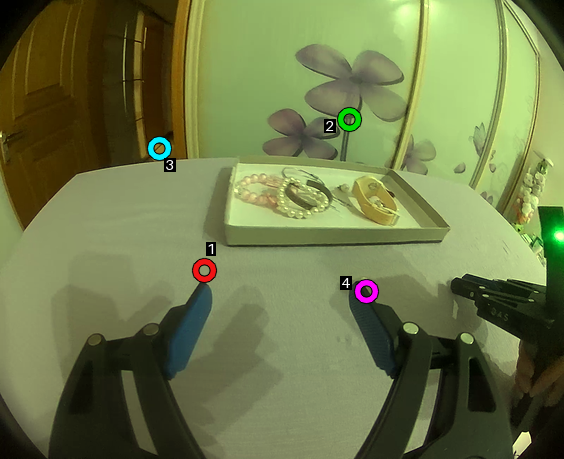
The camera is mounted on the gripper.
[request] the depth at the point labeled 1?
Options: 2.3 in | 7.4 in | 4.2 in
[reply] 7.4 in
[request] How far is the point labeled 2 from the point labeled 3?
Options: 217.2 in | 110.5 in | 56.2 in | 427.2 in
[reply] 110.5 in
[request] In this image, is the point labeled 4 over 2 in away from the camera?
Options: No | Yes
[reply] Yes
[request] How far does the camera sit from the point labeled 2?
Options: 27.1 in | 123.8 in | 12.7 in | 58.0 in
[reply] 27.1 in
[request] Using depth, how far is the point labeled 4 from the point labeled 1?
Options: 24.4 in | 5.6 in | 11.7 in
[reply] 5.6 in
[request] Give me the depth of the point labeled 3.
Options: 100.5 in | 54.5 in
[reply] 100.5 in
